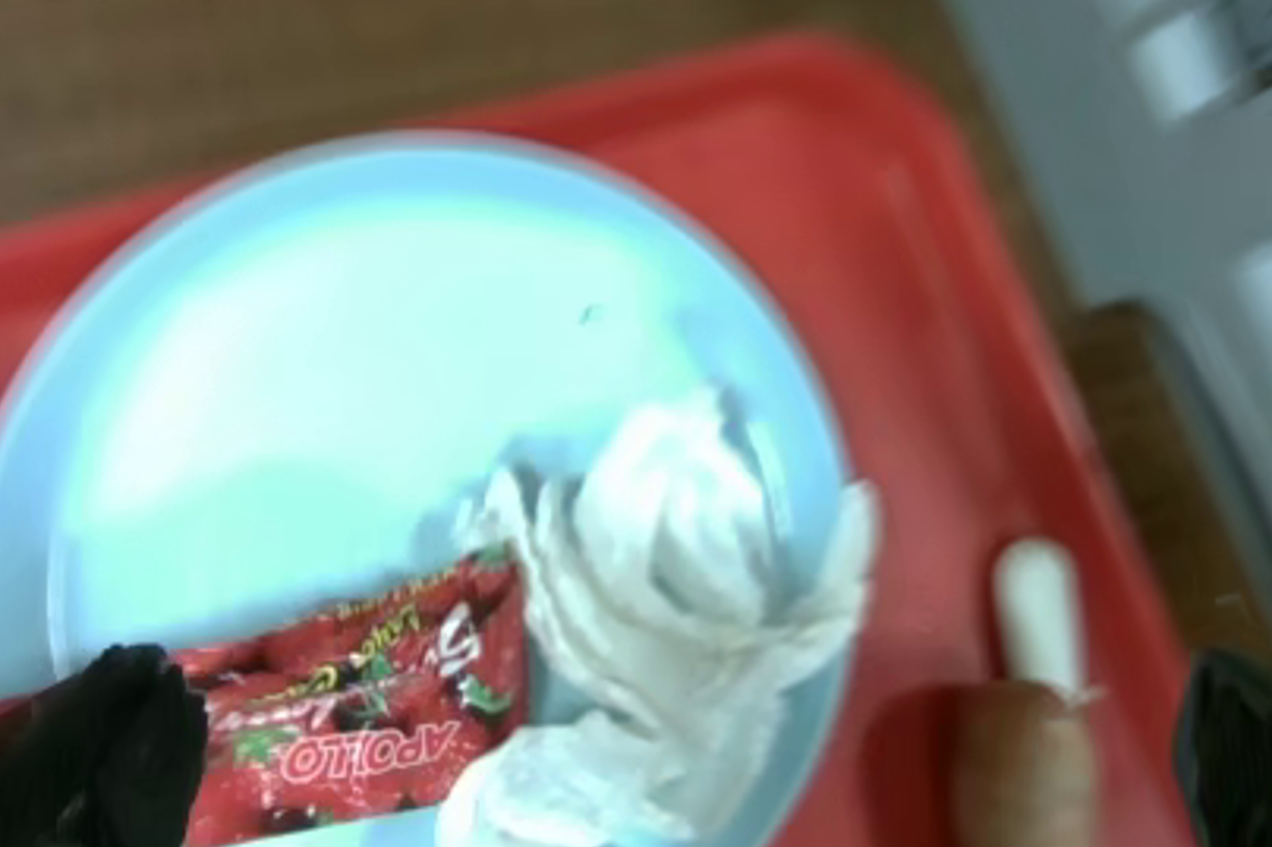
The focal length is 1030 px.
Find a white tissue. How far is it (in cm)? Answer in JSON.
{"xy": [669, 631], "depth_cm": 23.8}
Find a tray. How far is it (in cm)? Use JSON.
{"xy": [782, 133], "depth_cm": 28.3}
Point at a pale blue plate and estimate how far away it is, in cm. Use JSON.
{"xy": [404, 313], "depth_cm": 23.8}
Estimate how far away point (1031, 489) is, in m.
0.284
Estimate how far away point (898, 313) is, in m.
0.283
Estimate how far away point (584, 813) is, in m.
0.219
